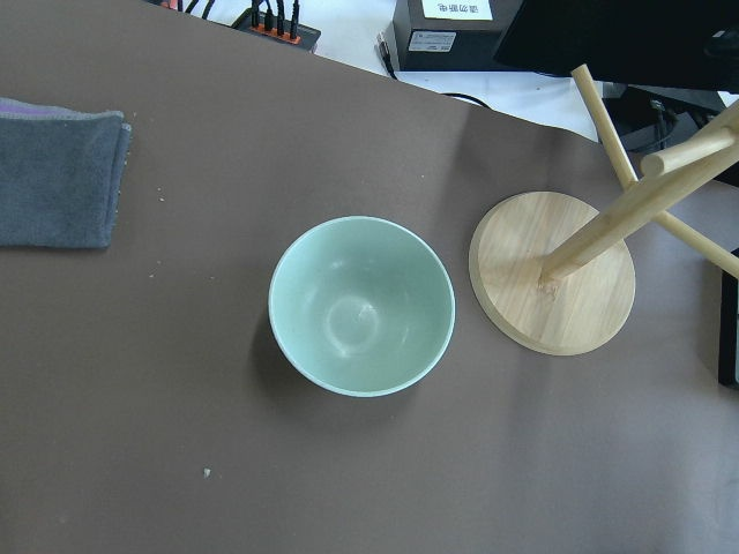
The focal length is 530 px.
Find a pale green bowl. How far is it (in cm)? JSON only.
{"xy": [363, 294], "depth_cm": 42.8}
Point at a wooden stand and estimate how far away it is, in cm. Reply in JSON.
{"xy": [550, 259], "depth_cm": 44.7}
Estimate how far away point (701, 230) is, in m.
0.509
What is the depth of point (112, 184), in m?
0.437
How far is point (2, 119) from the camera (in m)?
0.437
